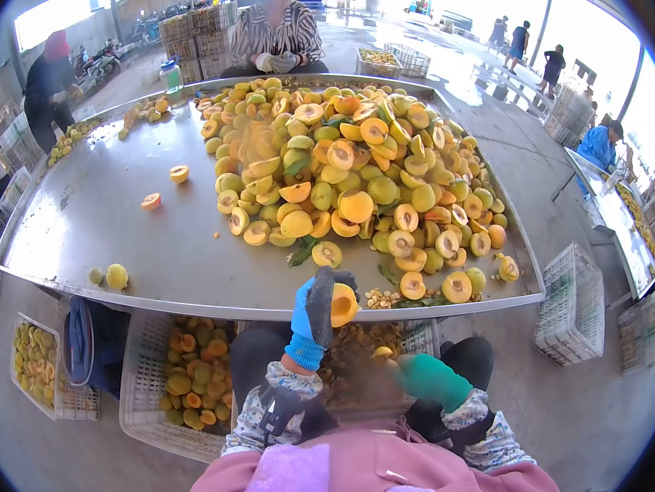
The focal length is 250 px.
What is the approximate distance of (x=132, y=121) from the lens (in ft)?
2.75

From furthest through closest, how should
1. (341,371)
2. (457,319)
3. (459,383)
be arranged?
(457,319), (341,371), (459,383)

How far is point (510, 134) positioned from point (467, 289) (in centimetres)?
223.6

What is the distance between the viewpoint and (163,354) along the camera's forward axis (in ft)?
2.10

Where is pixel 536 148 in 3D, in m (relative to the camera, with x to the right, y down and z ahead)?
(2.066, -0.954, 1.694)

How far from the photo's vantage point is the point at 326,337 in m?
0.33

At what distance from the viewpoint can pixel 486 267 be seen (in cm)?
58.7

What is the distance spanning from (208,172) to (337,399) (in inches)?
30.92

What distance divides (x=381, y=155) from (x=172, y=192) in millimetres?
587

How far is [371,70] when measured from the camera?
1.66m

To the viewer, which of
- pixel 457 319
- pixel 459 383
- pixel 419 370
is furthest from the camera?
pixel 457 319

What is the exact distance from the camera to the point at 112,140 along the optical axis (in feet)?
2.63

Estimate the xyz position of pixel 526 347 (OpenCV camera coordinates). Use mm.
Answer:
(931, 467, 827)

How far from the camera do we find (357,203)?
511mm

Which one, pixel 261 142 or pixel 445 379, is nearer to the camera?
pixel 445 379

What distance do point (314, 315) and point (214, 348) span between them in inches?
22.62

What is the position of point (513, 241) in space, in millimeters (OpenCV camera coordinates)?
(559, -13, 604)

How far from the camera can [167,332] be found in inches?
26.84

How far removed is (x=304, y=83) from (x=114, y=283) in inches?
43.53

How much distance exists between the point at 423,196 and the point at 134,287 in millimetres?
716

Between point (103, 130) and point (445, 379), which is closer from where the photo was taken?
point (445, 379)

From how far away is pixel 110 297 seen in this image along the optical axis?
15.49 inches

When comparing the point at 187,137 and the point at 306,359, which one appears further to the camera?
the point at 187,137
